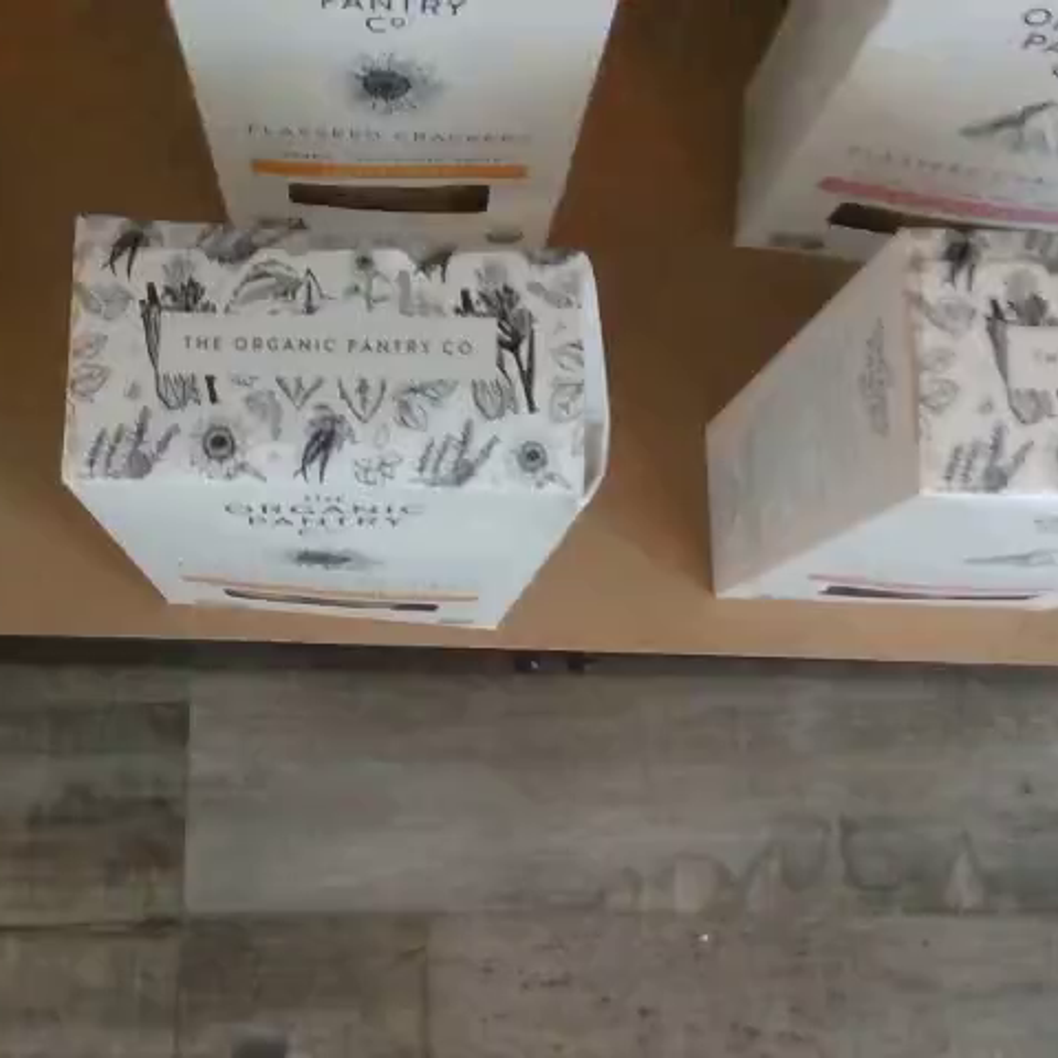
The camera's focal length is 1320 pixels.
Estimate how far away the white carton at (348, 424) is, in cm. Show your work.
True size ≈ 12.3 cm
Endpoints: (70, 401), (604, 446)
Size in the image = √((604 - 70)² + (446 - 401)²) = 536 px
Distance = focal length × true size / size in the image = 1320 × 12.3 / 536 = 30.3 cm
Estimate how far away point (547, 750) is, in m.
0.54
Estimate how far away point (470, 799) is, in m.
0.54
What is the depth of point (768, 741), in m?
0.55
